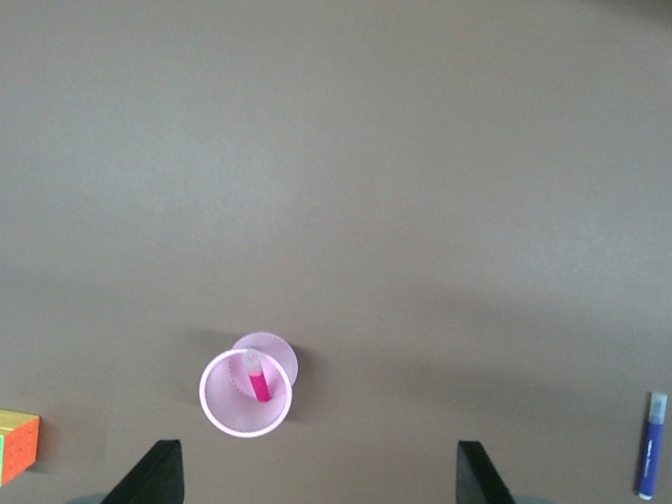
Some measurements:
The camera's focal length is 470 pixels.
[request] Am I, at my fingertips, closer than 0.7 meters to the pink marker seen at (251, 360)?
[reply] yes
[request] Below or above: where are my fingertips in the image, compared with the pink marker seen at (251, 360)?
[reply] below
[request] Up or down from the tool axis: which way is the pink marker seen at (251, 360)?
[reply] down
